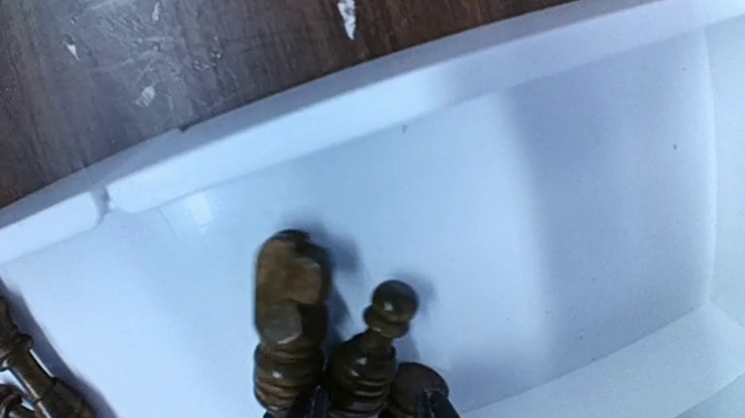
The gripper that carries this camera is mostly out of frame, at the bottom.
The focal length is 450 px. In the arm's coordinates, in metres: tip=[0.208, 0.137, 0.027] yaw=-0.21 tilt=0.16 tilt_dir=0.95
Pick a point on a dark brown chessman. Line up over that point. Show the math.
Dark brown chessman: at (363, 363)
Going straight down, the gripper lands at: (369, 403)
Error right in the picture ≈ -0.001 m
Error up in the picture ≈ 0.011 m
Picture right, in the arm's axes = (cos(yaw), sin(yaw)) = (cos(-0.21), sin(-0.21)) = (0.978, -0.208)
Picture up, in the arm's axes = (-sin(yaw), cos(yaw)) = (0.208, 0.978)
Move = error right · picture right + error up · picture up = -0.001 · (0.978, -0.208) + 0.011 · (0.208, 0.978) = (0.001, 0.011) m
Goal = tip + move = (0.208, 0.137) + (0.001, 0.011) = (0.209, 0.148) m
Length of the move = √(0.001² + 0.011²) = 0.011 m
Lined up already (within 0.02 m)? 0.011 < 0.02, so yes
